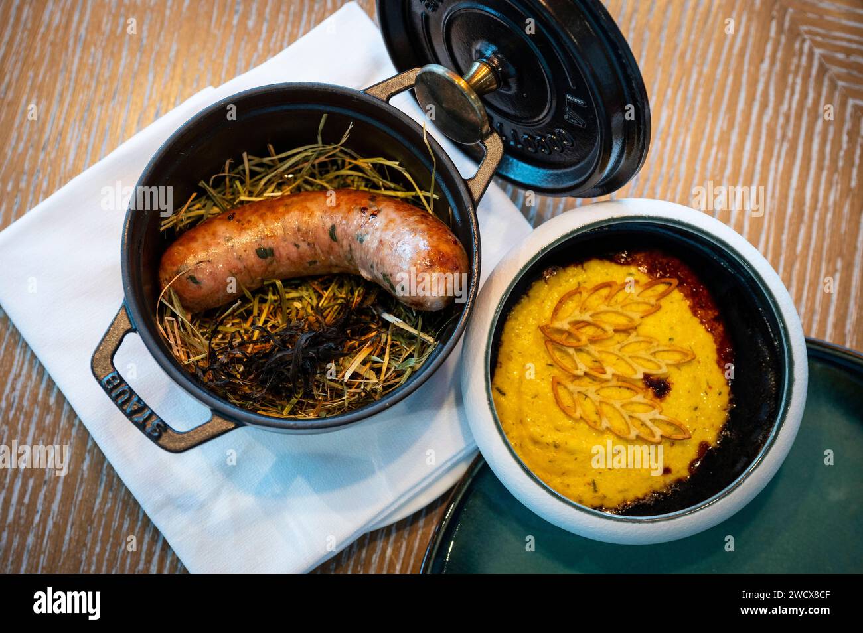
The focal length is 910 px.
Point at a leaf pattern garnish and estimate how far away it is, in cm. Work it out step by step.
Pixel: (618, 357)
Endpoints: (552, 357), (694, 355)
Apparent size = √((694 − 552)² + (357 − 355)²) = 142 px
Physical size ≈ 5.8 cm
Depth = focal length × physical size ÷ apparent size = 910 × 5.8 ÷ 142 = 37.2 cm
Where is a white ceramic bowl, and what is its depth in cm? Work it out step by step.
Pixel: (754, 411)
Endpoints: (467, 336), (806, 383)
Apparent size = √((806 − 467)² + (383 − 336)²) = 342 px
Physical size ≈ 13.6 cm
Depth = focal length × physical size ÷ apparent size = 910 × 13.6 ÷ 342 = 36.2 cm
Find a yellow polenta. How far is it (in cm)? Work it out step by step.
Pixel: (578, 439)
Endpoints: (497, 367), (721, 427)
Apparent size = √((721 − 497)² + (427 − 367)²) = 232 px
Physical size ≈ 9.5 cm
Depth = focal length × physical size ÷ apparent size = 910 × 9.5 ÷ 232 = 37.3 cm
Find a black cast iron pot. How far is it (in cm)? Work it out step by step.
Pixel: (251, 137)
Endpoints: (106, 391), (413, 81)
Apparent size = √((413 − 106)² + (391 − 81)²) = 436 px
Physical size ≈ 17.1 cm
Depth = focal length × physical size ÷ apparent size = 910 × 17.1 ÷ 436 = 35.7 cm
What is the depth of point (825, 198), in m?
0.45
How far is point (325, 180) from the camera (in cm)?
39.4
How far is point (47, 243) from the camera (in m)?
0.40
